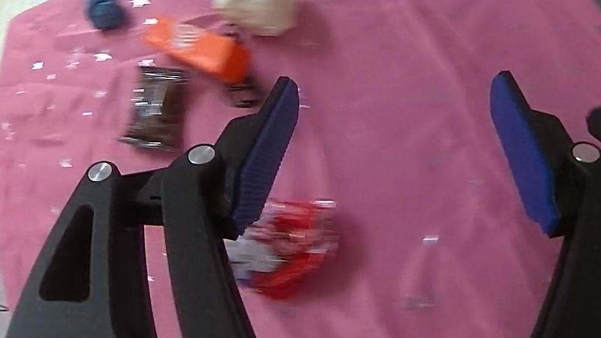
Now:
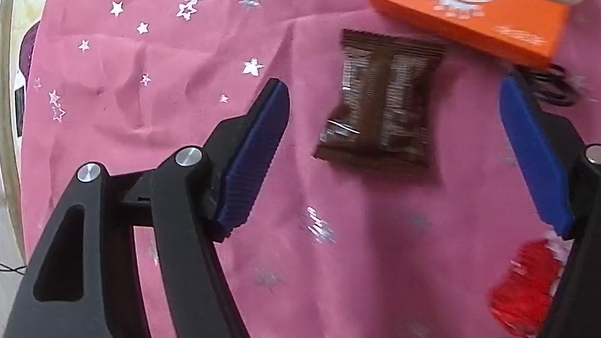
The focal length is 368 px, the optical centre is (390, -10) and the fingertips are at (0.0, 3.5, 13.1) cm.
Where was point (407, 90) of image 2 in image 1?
[164, 104]
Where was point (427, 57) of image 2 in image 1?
[176, 80]
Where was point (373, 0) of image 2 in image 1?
[157, 47]
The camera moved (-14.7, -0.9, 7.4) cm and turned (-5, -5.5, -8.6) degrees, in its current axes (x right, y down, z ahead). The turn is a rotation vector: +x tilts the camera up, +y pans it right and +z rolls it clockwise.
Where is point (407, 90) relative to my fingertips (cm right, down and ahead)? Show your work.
Match in image 1: (164, 104)
Lens distortion: too large to triangulate
Estimated depth: about 15.1 cm
Right of the camera = (x - centre x) * depth / focal length = (407 - 390) * 15.1 / 368 = 0.7 cm
Down from the camera = (y - centre y) * depth / focal length = (90 - (-10)) * 15.1 / 368 = 4.1 cm
Offset = (right, down, depth) - fingertips = (0.7, 4.1, 15.1) - (0.0, 3.5, 13.1) = (0.7, 0.6, 2.0) cm
Between the fingers? no
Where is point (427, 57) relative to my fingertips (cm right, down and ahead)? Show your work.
Match in image 1: (176, 80)
Lens distortion: too large to triangulate
Estimated depth: about 16.1 cm
Right of the camera = (x - centre x) * depth / focal length = (427 - 390) * 16.1 / 368 = 1.6 cm
Down from the camera = (y - centre y) * depth / focal length = (57 - (-10)) * 16.1 / 368 = 2.9 cm
Offset = (right, down, depth) - fingertips = (1.6, 2.9, 16.1) - (0.0, 3.5, 13.1) = (1.6, -0.6, 3.0) cm
Between the fingers? no
